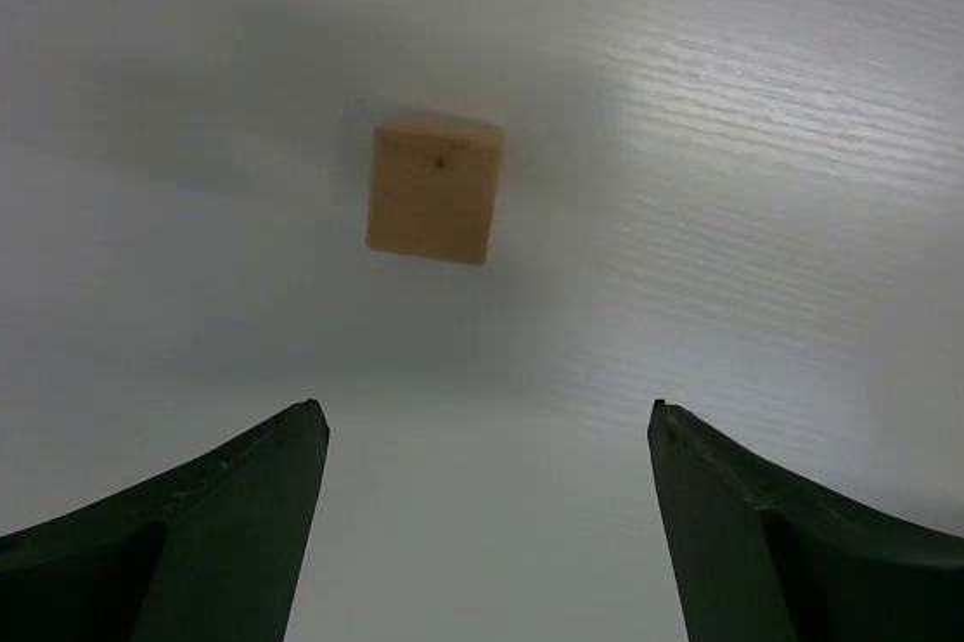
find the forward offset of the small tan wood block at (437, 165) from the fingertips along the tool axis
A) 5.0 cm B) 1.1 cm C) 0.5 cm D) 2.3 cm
A) 5.0 cm
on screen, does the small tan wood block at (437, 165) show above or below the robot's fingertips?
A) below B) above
B) above
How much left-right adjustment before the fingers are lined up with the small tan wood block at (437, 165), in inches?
0.4 in to the left.
